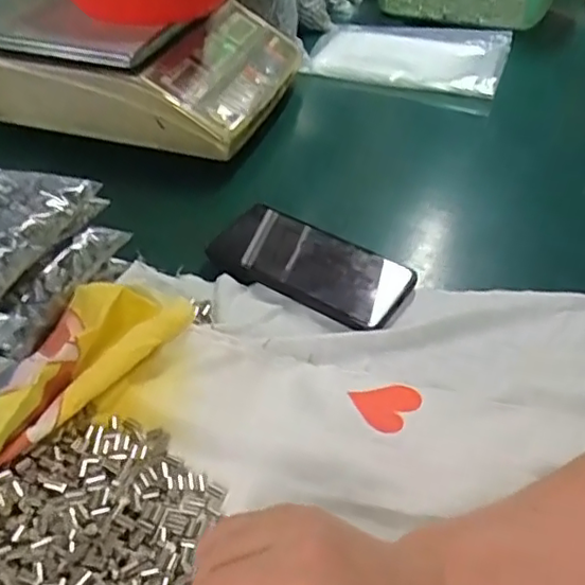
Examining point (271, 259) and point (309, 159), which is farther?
point (309, 159)

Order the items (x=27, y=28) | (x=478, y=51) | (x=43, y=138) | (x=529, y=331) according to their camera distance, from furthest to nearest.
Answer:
(x=478, y=51) > (x=43, y=138) > (x=27, y=28) > (x=529, y=331)

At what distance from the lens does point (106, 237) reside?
48.4 centimetres

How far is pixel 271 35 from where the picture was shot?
0.775m

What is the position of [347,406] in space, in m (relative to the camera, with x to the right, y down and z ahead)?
(0.036, 0.076, 0.428)

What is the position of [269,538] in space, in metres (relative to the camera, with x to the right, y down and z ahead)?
(-0.009, 0.101, 0.266)

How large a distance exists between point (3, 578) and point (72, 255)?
215mm

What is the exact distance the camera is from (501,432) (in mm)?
410

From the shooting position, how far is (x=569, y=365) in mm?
452

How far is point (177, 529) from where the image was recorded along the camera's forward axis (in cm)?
35.9

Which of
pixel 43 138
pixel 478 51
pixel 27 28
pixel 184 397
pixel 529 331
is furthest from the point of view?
pixel 478 51

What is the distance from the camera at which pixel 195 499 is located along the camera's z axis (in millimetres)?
373

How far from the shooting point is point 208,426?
0.412 m

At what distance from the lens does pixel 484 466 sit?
1.278 ft

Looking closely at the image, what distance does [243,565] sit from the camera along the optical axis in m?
0.255

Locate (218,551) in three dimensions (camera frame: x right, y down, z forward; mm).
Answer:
(-30, 106, 265)

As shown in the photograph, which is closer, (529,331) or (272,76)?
(529,331)

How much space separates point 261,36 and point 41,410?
532 mm

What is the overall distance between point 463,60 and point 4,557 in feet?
2.582

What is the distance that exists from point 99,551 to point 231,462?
0.090 m

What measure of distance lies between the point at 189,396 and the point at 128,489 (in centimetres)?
7.5

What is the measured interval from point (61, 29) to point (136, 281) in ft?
0.922

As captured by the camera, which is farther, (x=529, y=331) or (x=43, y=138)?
(x=43, y=138)
